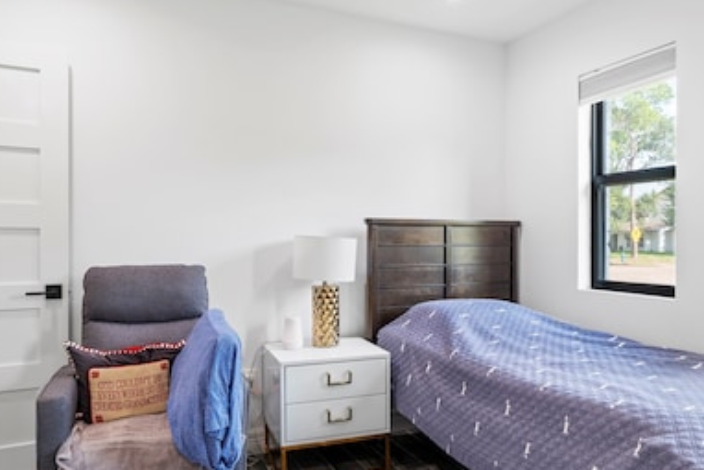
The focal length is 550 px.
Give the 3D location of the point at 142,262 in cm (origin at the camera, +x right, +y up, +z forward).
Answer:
(-106, -15, 278)

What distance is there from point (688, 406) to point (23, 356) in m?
2.71

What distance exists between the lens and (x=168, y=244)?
9.33 ft

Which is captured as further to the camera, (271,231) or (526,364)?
(271,231)

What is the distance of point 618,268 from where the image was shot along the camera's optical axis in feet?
10.2

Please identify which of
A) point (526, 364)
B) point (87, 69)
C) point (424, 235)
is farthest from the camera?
point (424, 235)

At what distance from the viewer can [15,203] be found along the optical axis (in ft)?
8.29

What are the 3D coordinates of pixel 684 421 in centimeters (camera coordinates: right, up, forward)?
(98, -55, 158)

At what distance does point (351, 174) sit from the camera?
3278 mm

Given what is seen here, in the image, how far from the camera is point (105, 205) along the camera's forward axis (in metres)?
2.73

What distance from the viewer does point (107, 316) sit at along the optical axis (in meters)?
2.52

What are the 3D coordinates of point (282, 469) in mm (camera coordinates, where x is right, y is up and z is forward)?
(-327, -1116, 2556)

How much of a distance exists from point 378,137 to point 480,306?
3.91 ft

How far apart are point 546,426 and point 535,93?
2.31m

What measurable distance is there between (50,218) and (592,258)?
9.53 ft

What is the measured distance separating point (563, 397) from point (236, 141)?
2068 millimetres

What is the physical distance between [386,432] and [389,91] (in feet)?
6.56

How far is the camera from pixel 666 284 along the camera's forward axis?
2765 mm

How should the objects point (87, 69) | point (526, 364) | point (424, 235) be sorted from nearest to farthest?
point (526, 364) → point (87, 69) → point (424, 235)

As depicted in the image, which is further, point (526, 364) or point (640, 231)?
point (640, 231)

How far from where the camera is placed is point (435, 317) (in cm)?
288

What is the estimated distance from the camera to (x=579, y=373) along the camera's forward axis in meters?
2.16

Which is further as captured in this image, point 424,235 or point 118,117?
point 424,235
